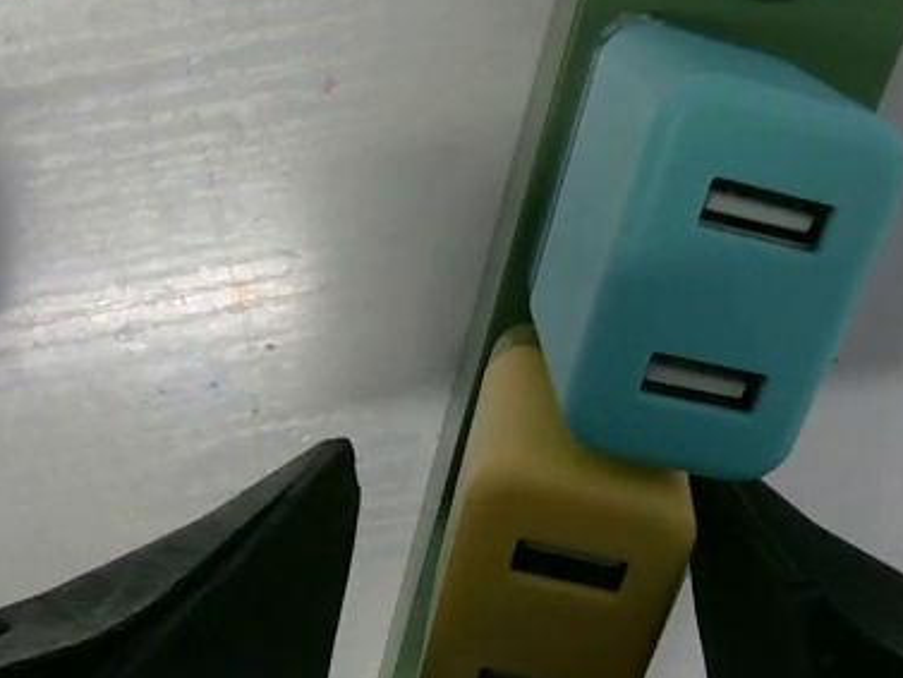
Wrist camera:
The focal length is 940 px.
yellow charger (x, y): column 568, row 580
